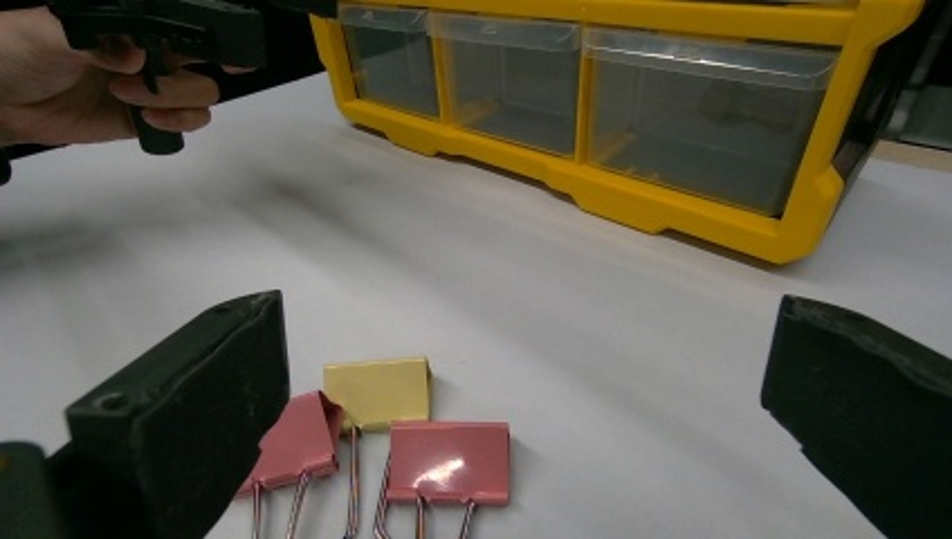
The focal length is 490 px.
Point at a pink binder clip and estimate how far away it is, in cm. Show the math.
Location: (447, 468)
Edge pixels: (389, 480), (508, 480)
Size in pixels = 508 - 389 = 119 px
True size ≈ 4.1 cm
Depth = focal length · true size / size in pixels = 490 · 4.1 / 119 = 16.9 cm
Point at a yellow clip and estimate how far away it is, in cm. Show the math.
Location: (378, 389)
Edge pixels: (331, 399), (430, 390)
Size in pixels = √((430 - 331)² + (399 - 390)²) = 99 px
True size ≈ 3.9 cm
Depth = focal length · true size / size in pixels = 490 · 3.9 / 99 = 19.3 cm
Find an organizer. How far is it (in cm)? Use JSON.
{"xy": [665, 106], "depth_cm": 25.5}
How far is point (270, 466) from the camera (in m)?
0.171
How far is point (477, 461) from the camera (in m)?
0.167
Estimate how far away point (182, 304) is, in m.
0.266
